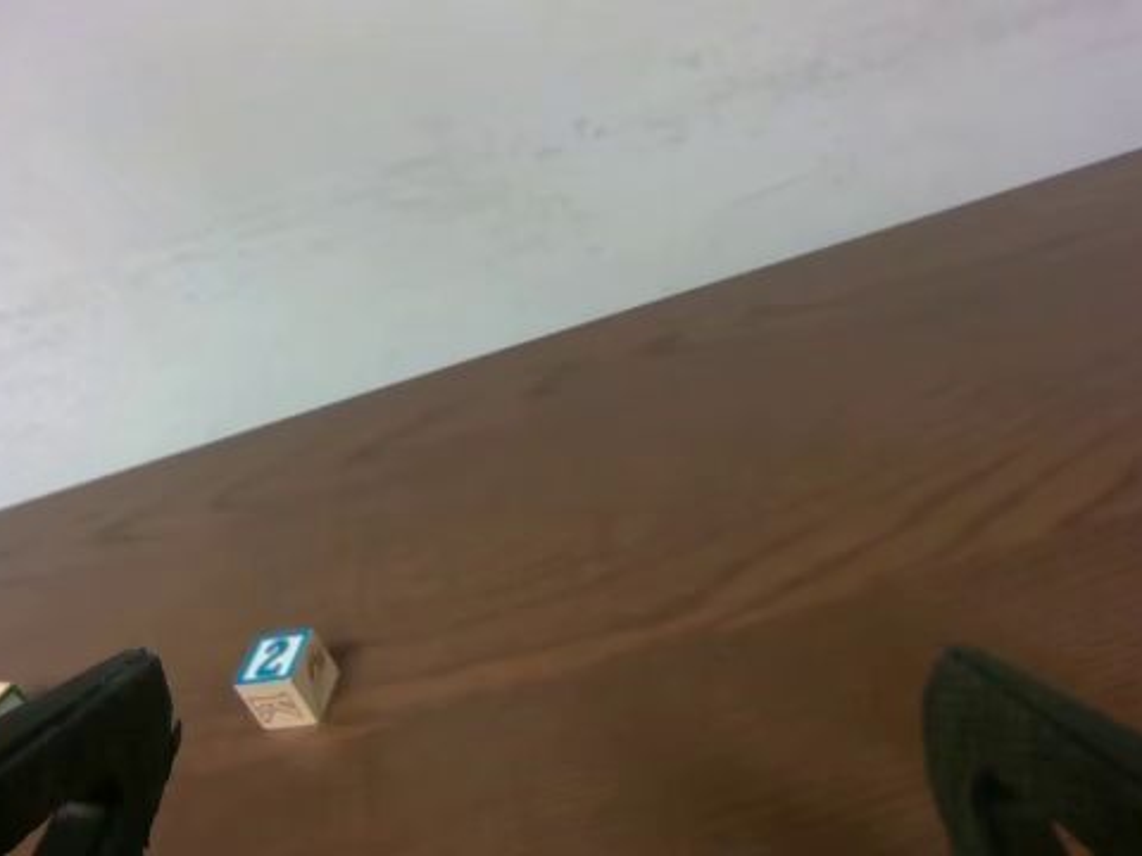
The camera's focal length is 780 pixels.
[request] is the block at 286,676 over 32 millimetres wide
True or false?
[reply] True.
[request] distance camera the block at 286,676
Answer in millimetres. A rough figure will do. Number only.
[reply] 327
